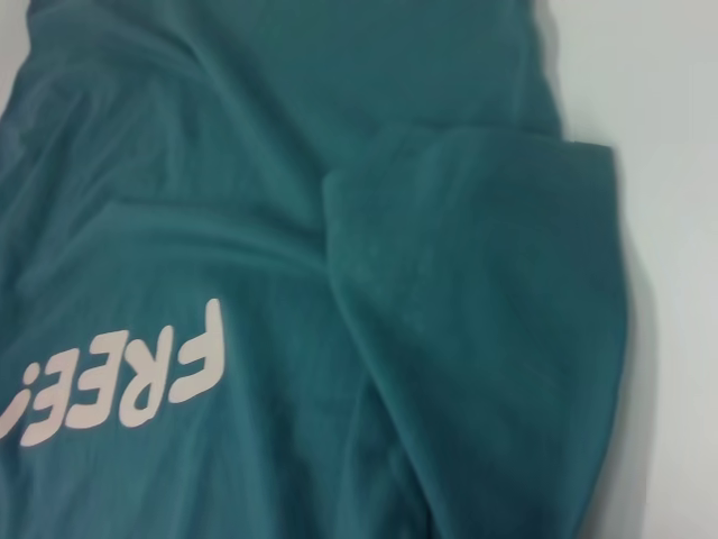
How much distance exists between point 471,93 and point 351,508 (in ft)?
0.576

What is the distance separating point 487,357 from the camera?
0.223m

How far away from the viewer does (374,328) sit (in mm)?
243

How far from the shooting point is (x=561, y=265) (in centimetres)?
22.7

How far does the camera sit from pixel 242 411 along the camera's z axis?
0.929 ft

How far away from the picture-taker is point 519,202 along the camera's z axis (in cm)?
23.8

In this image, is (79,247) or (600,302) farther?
(79,247)

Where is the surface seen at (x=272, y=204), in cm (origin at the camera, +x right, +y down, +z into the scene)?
(-4.6, -3.4, 33.8)

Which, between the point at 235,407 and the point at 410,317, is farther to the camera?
the point at 235,407

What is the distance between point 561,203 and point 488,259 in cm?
3.3

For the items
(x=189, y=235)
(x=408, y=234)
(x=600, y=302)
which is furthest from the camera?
(x=189, y=235)

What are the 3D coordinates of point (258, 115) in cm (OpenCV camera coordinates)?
(-5.8, -8.6, 37.3)

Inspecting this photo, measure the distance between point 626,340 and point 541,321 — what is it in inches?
1.03

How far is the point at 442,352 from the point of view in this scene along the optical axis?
22.7 cm

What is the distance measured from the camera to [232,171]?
376mm

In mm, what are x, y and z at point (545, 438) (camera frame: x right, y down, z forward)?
(55, 51, 209)

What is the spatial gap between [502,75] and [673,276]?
11.9 cm

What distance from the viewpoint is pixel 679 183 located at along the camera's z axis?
0.738 ft

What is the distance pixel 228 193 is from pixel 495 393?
0.673 ft

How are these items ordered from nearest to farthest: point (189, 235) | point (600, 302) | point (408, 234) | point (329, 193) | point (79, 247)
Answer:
point (600, 302) < point (408, 234) < point (329, 193) < point (189, 235) < point (79, 247)

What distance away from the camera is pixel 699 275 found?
208 mm

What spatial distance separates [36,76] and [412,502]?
56.1 centimetres
